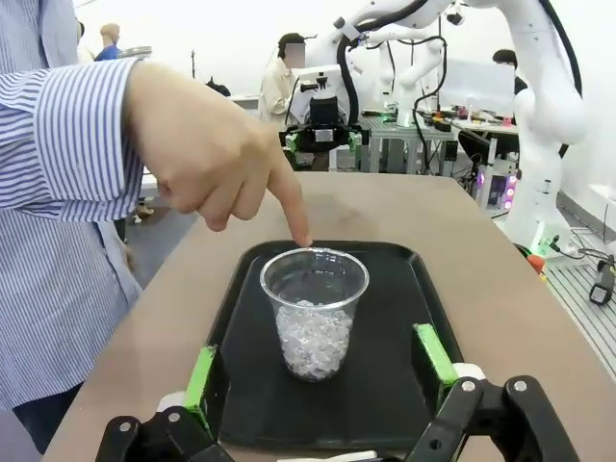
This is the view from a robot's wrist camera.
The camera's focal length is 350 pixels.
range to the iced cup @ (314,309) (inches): 10.5
